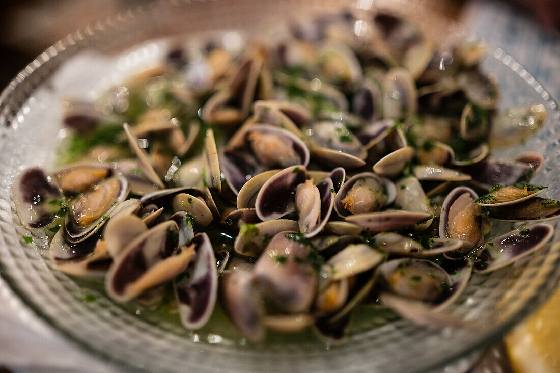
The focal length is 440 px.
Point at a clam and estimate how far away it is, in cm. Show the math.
Pixel: (197, 285)
Edge pixels: (192, 328), (204, 233)
Span in pixels = sqrt((204 - 192)^2 + (328 - 233)^2) = 96 px
Physical span ≈ 2.8 cm
Depth = focal length * physical span / span in pixels = 440 * 2.8 / 96 = 12.8 cm
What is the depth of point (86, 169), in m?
0.162
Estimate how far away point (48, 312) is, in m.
0.122
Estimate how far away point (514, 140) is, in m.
0.174
